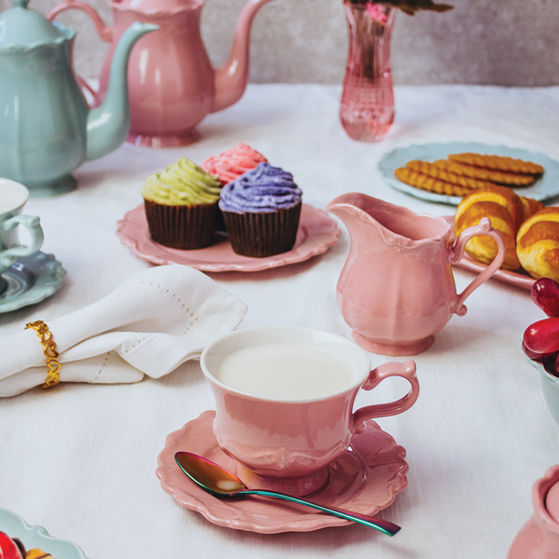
To grasp the cupcake with purple frosting at (262, 211), the gripper must open about 69 millimeters.
In this image, the depth of the pink saucer at (269, 516) is roughly 557 millimeters.
Measured in 3D, the distance from the pink saucer at (269, 516) to the golden pastry at (485, 173) is 566 millimeters.
Measured end to end, the pink saucer at (269, 516) is approximately 137 millimeters.
To fit around the pink teacup at (293, 401), the fingers should spread 93 millimeters.
The breadth of the pink creamer pitcher at (401, 273) is about 113 millimeters.
